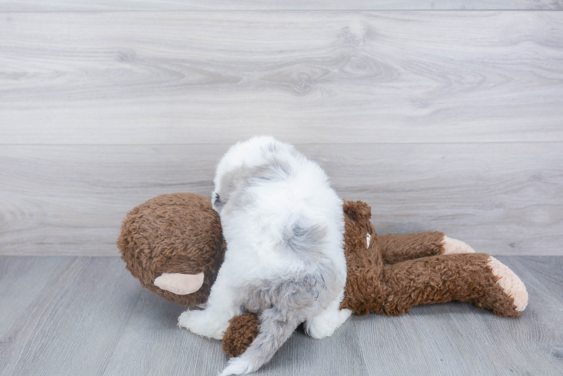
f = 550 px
<question>Work out how far the brown stuffed animal is from the camera's viewpoint.</question>
<answer>~81.6 centimetres</answer>
<question>how long the brown stuffed animal in real life</question>
<answer>~60.0 centimetres</answer>
